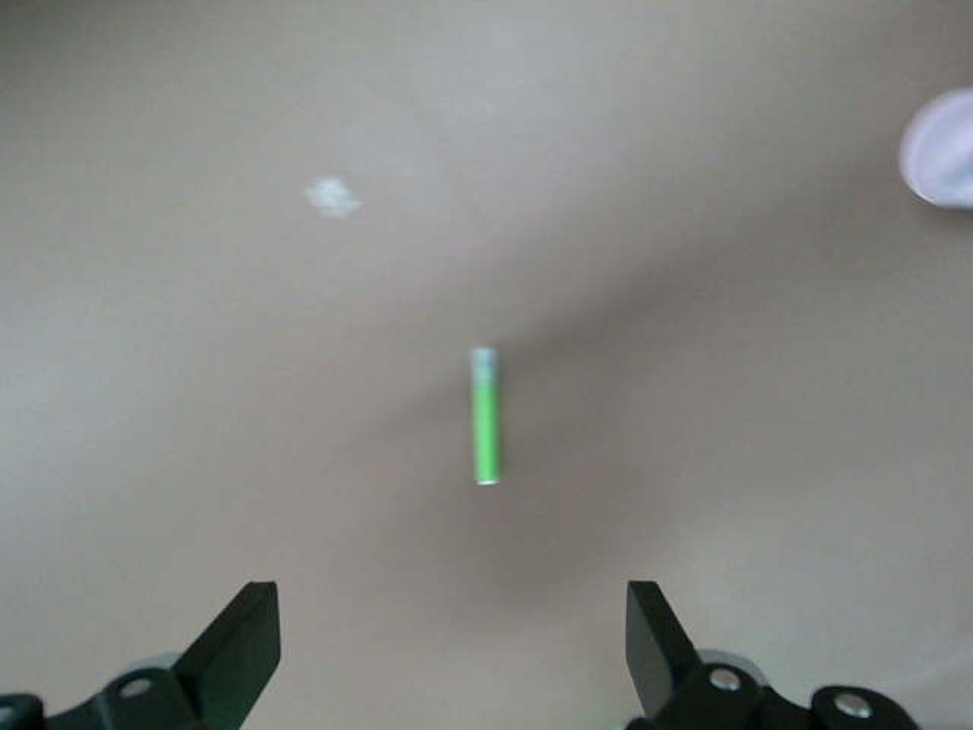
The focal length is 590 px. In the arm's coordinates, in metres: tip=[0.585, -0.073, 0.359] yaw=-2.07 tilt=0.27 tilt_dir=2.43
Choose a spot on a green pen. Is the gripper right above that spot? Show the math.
Green pen: pixel (484, 373)
Where the gripper would land: (502, 297)
Error right in the picture: about -0.016 m
Error up in the picture: about -0.066 m
Picture right, in the arm's axes = (cos(yaw), sin(yaw)) = (cos(-2.07), sin(-2.07)) = (-0.479, -0.878)
Picture up, in the arm's axes = (-sin(yaw), cos(yaw)) = (0.878, -0.479)
Move = error right * picture right + error up * picture up = -0.016 * (-0.479, -0.878) + (-0.066) * (0.878, -0.479) = (-0.050, 0.046) m
Target = tip + move = (0.585, -0.073) + (-0.050, 0.046) = (0.535, -0.027) m
Distance to move = sqrt((-0.050)^2 + 0.046^2) = 0.068 m
Lined up (within 0.02 m)? 0.068 >= 0.02, so no
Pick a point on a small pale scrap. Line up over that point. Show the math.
Small pale scrap: pixel (329, 193)
Where the gripper would land: (502, 297)
Error right in the picture: about -0.140 m
Error up in the picture: about 0.087 m
Picture right, in the arm's axes = (cos(yaw), sin(yaw)) = (cos(-2.07), sin(-2.07)) = (-0.479, -0.878)
Picture up, in the arm's axes = (-sin(yaw), cos(yaw)) = (0.878, -0.479)
Move = error right * picture right + error up * picture up = -0.140 * (-0.479, -0.878) + 0.087 * (0.878, -0.479) = (0.143, 0.081) m
Target = tip + move = (0.585, -0.073) + (0.143, 0.081) = (0.728, 0.008) m
Distance to move = sqrt(0.143^2 + 0.081^2) = 0.164 m
Lined up before the move (within 0.02 m)? 0.164 >= 0.02, so no
